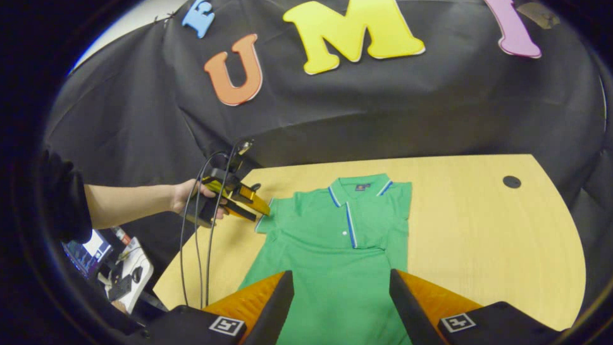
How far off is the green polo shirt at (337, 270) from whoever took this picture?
Around 329 mm.
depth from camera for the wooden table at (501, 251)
Around 205 mm.
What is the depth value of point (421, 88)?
Around 432 mm.
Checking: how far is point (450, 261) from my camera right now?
Around 251 mm.
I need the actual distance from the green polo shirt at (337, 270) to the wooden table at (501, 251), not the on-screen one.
Around 319 mm.
